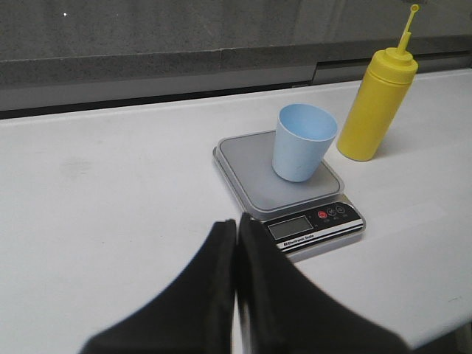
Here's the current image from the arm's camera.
Input: The arm must reach the cup, starting from the bottle at pixel x=391, y=71; which direction across the image is that, left or right?
Output: left
Input: To approach the cup from the side away from the bottle at pixel x=391, y=71, do I come in from the left or right, in the camera view?
Output: left
Input: If you crop this photo a little at a time from the top edge, which of the bottle at pixel x=391, y=71 or the cup gets cut off first?
Output: the bottle
Input: Discarding the one that sits higher in the picture, which of the bottle at pixel x=391, y=71 or the cup is kept?
Output: the cup
